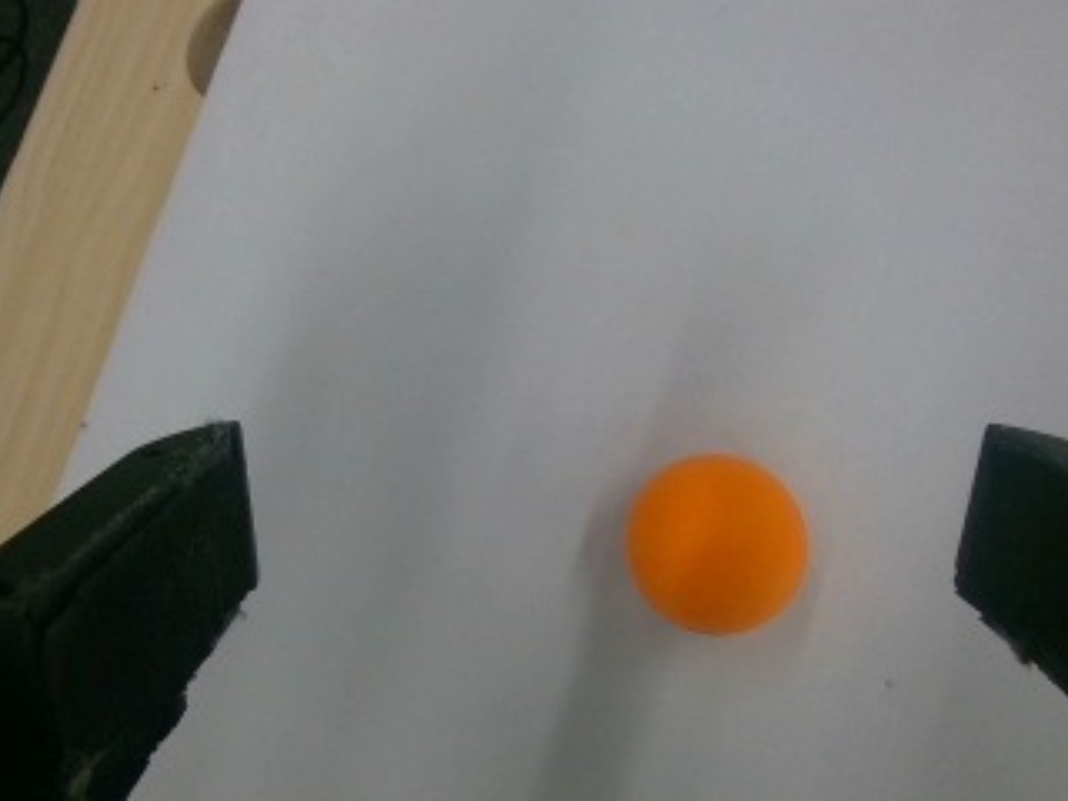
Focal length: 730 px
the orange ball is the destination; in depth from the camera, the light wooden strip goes closer
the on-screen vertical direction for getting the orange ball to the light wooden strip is up
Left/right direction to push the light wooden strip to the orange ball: right.
